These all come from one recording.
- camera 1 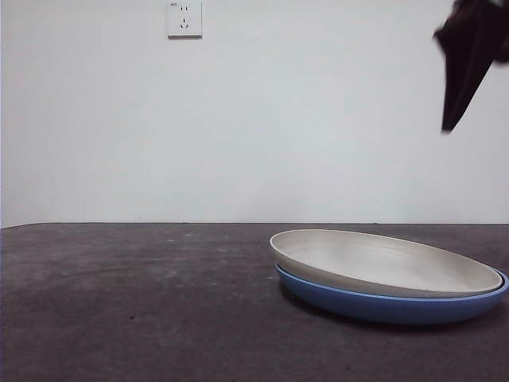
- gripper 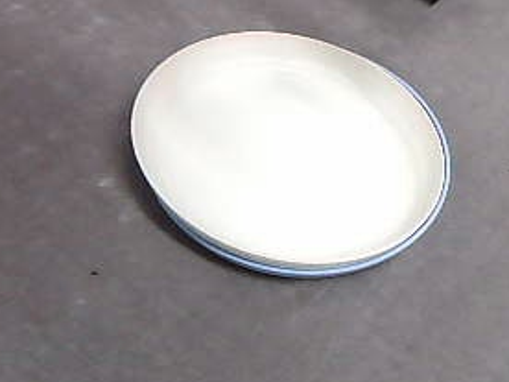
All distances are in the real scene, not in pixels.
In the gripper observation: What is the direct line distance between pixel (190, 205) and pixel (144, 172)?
~1.4 inches
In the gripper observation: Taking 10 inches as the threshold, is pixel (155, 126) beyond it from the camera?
yes
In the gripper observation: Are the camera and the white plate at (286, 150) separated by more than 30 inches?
no
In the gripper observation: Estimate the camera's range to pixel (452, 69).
~25.5 inches
